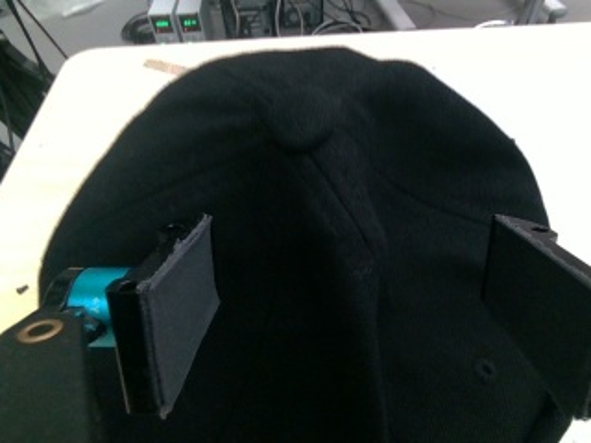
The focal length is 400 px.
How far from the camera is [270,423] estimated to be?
111 millimetres

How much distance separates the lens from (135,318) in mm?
65

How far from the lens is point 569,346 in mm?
71

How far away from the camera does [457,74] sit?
0.276 m

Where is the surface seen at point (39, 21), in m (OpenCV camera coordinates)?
(-1.037, -0.814, 1.662)

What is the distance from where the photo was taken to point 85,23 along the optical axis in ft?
5.389

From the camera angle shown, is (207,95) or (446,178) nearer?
(207,95)

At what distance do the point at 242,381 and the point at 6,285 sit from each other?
0.168 metres

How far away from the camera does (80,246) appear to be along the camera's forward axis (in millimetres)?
97

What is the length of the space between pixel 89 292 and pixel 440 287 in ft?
0.335

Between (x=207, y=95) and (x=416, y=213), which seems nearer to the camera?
(x=207, y=95)

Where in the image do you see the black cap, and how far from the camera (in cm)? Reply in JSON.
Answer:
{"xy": [309, 185], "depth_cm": 9.3}

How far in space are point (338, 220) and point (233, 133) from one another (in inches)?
1.40

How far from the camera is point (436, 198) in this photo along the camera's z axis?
13.6cm

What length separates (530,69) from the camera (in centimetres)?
27.6

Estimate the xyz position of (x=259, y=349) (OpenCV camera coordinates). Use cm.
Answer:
(-1.0, 3.5, 11.1)

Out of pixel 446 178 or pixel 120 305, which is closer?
pixel 120 305
